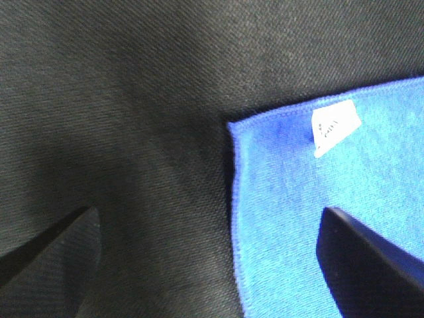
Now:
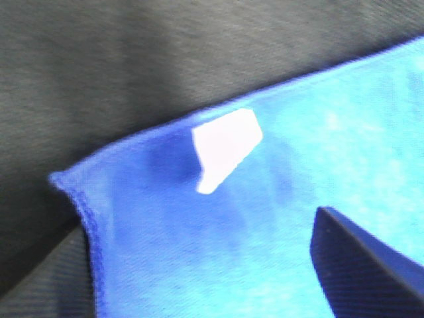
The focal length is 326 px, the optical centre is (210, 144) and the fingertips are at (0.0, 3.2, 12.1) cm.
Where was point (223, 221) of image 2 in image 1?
[318, 181]
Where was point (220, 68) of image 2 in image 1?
[332, 66]
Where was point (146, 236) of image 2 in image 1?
[264, 181]
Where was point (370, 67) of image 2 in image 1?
out of view
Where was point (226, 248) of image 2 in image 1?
[317, 201]
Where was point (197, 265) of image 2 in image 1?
[295, 211]
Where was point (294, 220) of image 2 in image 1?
[370, 189]
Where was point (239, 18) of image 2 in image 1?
[350, 30]
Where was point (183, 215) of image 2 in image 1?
[291, 172]
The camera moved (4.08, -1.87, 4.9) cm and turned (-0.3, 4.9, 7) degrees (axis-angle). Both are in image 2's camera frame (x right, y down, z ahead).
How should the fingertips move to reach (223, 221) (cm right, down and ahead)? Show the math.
In image 1: (318, 181)
Lens distortion: small
Without the rotation = (318, 181) rotated by (0.3, -4.9, -7) degrees = (291, 167)
Parallax in x = 291 − 223 = 68 px
Pixels from centre = 291 − 210 = 81 px
Depth = (focal length × move right − pixels from centre × move ahead) ÷ parallax = (326 × 4.08 − 81 × 4.9) ÷ 68 = (1330.08 − 396.9) ÷ 68 = 933.18 ÷ 68 = 13.7 cm
Right of the camera = (x − centre x) × depth ÷ focal length = (223 − 210) × 13.7 ÷ 326 = 0.5 cm
Down from the camera = (y − centre y) × depth ÷ focal length = (221 − 144) × 13.7 ÷ 326 = 3.2 cm
Offset = (right, down, depth) − fingertips = (0.5, 3.2, 13.7) − (0.0, 3.2, 12.1) = (0.5, 0.0, 1.6) cm
Would the fingertips close on that exact spot? maybe
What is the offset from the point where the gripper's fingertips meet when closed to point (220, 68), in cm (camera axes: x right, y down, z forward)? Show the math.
In image 1: (332, 66)
Lens distortion: small
Without the rotation = (332, 66) rotated by (0.3, -4.9, -7) degrees = (291, 54)
Parallax in x = 291 − 220 = 71 px
Pixels from centre = 291 − 210 = 81 px
Depth = (focal length × move right − pixels from centre × move ahead) ÷ parallax = (326 × 4.08 − 81 × 4.9) ÷ 71 = (1330.08 − 396.9) ÷ 71 = 933.18 ÷ 71 = 13.1 cm
Right of the camera = (x − centre x) × depth ÷ focal length = (220 − 210) × 13.1 ÷ 326 = 0.4 cm
Down from the camera = (y − centre y) × depth ÷ focal length = (68 − 144) × 13.1 ÷ 326 = -3.1 cm
Offset = (right, down, depth) − fingertips = (0.4, -3.1, 13.1) − (0.0, 3.2, 12.1) = (0.4, -6.3, 1.0) cm
Would the fingertips close on that exact spot? no
